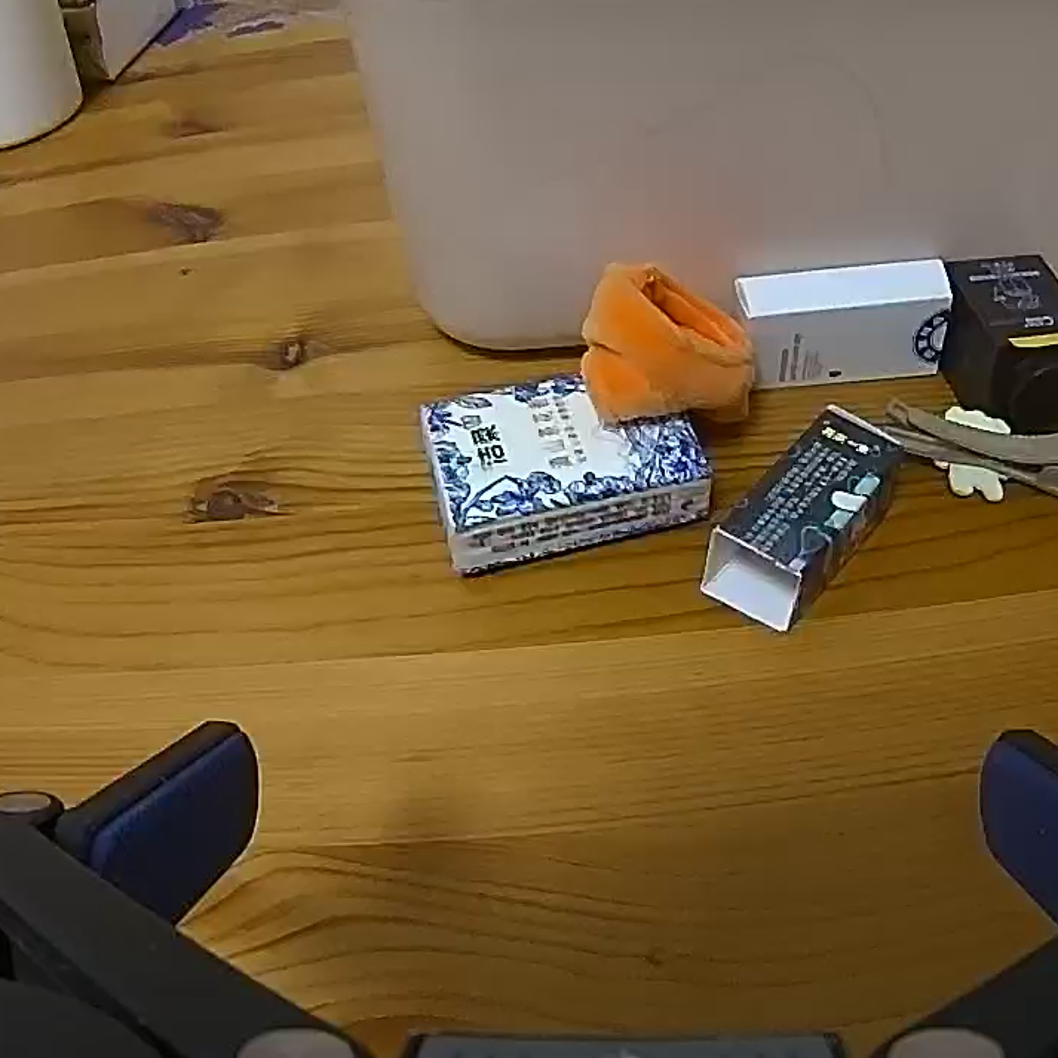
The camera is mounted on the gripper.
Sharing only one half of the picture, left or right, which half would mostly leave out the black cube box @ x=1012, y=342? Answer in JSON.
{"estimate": "left"}
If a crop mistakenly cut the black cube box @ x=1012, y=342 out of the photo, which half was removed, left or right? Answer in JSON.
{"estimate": "right"}
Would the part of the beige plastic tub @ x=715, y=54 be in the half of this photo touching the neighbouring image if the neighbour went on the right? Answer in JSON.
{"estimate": "yes"}
